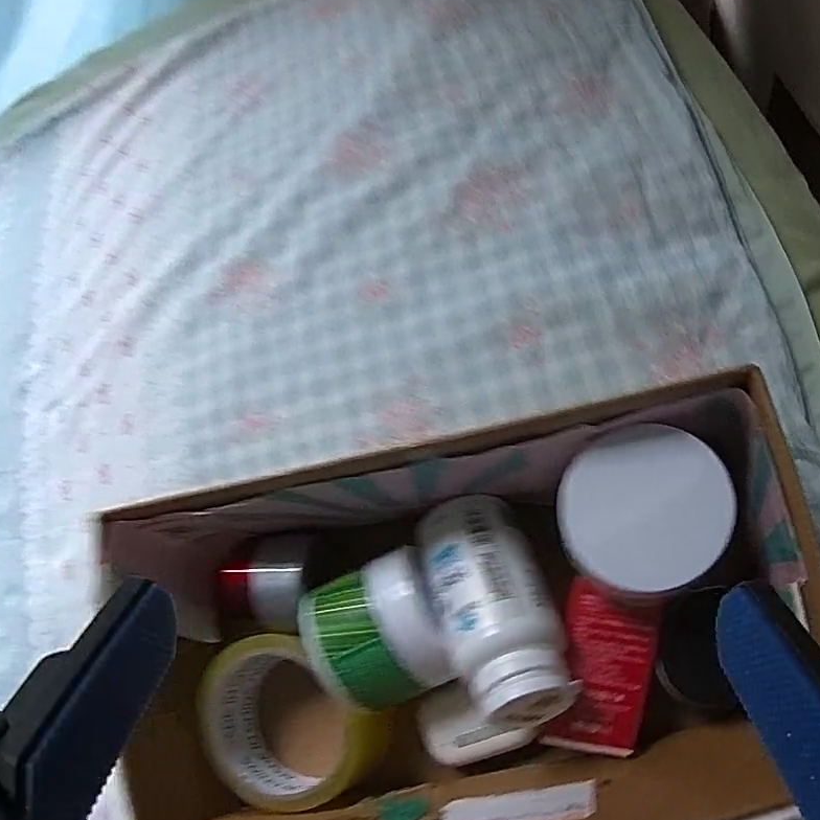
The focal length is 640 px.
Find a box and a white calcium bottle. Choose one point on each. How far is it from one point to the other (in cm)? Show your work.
Box: pixel (543, 805), depth ~ 22.4 cm
White calcium bottle: pixel (502, 631), depth ~ 23.9 cm
Difference in the image plane ~ 7.8 cm
Depth difference = 23.9 - 22.4 = 1.5 cm
Total distance = sqrt(difference in the image plane**2 + depth difference**2) = sqrt(7.8**2 + 1.5**2) = 7.9 cm
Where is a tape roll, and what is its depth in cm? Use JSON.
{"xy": [229, 697], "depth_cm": 30.5}
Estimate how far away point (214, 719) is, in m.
0.294
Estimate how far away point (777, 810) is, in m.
0.169
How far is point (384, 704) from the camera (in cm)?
27.0
